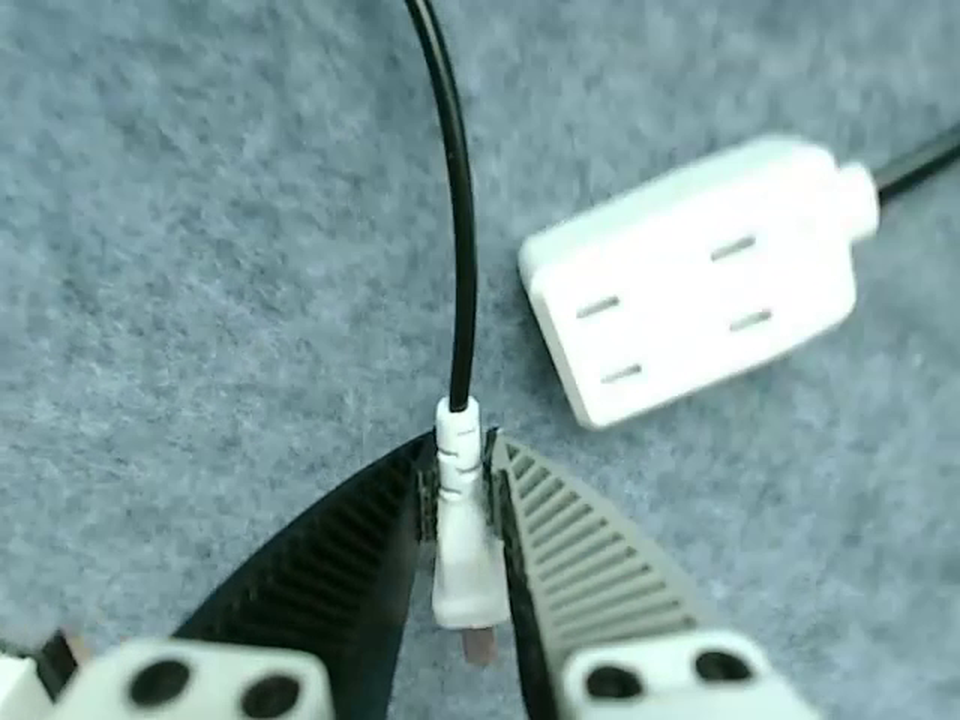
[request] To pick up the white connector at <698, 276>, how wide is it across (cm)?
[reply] 3.5 cm.
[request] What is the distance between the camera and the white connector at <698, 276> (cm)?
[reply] 10.5 cm.
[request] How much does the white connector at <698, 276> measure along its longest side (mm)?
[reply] 58 mm.
